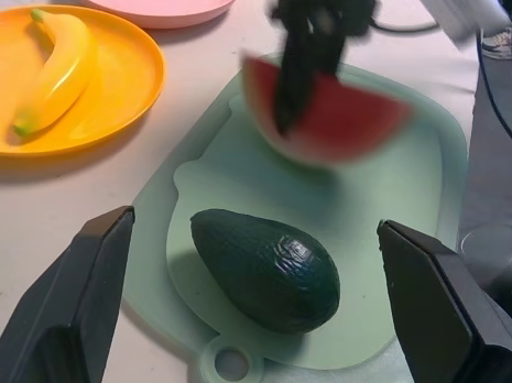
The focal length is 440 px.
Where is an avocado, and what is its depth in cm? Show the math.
Location: (272, 270)
Edge pixels: (212, 209), (325, 322)
Span in pixels = √((325 − 212)² + (322 − 209)²) = 160 px
True span ≈ 8.7 cm
Distance = focal length × true span ÷ span in pixels = 440 × 8.7 ÷ 160 = 23.9 cm
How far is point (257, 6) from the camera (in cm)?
49.7
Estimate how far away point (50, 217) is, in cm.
29.9
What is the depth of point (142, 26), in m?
0.436
